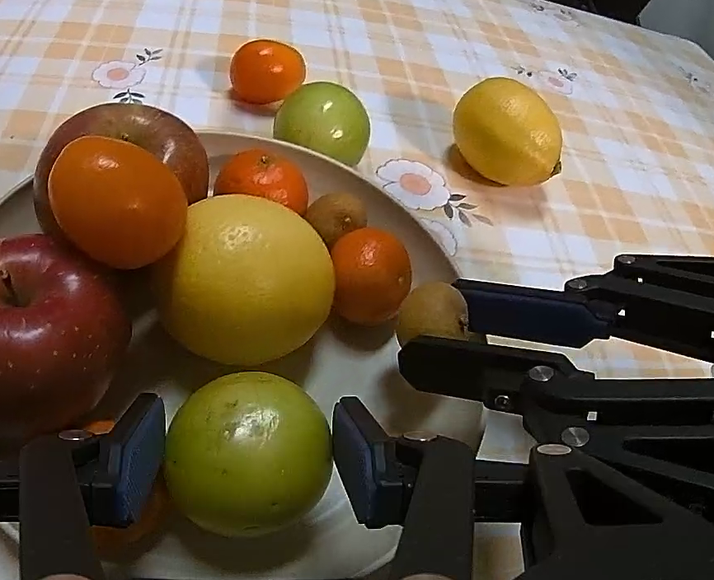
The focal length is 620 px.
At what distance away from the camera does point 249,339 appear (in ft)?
0.607

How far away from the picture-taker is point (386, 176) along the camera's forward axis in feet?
1.026

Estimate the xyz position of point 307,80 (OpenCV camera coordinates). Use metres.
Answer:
(-0.027, -0.125, 0.354)

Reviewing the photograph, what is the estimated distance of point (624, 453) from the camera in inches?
5.08

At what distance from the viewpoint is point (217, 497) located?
139mm

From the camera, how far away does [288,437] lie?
14.6 centimetres

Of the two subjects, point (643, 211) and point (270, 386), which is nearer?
point (270, 386)

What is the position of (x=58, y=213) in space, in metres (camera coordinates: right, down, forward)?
(-0.080, -0.021, 0.153)

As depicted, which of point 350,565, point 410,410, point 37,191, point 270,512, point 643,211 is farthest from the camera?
point 643,211

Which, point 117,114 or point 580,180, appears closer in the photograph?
point 117,114

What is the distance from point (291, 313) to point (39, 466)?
0.111 m

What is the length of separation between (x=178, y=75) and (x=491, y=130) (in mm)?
178

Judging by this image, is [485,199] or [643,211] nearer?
[485,199]

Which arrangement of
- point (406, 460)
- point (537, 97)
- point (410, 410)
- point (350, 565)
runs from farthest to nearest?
point (537, 97)
point (410, 410)
point (350, 565)
point (406, 460)

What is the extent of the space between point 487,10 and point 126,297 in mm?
463

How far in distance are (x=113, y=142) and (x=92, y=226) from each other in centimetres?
2.7

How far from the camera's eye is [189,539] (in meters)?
0.165

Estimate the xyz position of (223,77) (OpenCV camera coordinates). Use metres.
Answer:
(-0.075, -0.123, 0.335)

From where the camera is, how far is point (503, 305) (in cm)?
20.7

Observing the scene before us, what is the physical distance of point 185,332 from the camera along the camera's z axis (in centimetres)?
18.1

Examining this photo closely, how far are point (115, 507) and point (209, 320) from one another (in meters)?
0.086

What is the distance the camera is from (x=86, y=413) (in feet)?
0.531

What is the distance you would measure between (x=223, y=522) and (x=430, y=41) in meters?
0.387
